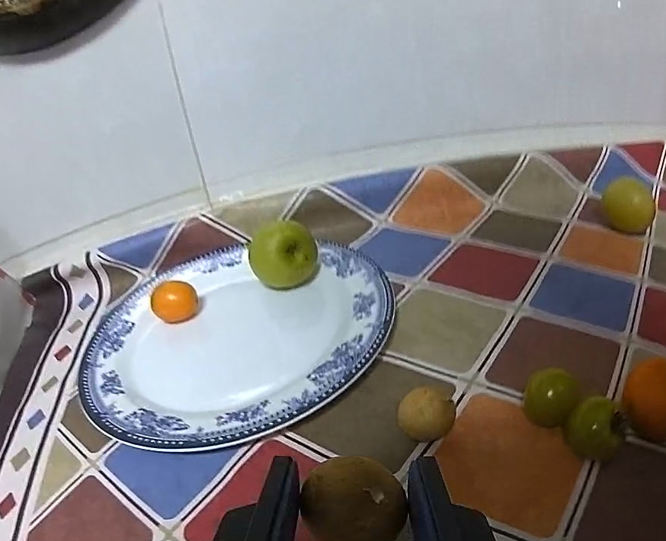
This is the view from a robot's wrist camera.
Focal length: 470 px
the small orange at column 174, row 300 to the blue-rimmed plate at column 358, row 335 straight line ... 14.0 cm
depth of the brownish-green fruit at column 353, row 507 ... 9.7 cm
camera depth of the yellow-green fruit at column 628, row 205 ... 34.1 cm
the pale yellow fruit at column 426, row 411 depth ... 20.1 cm
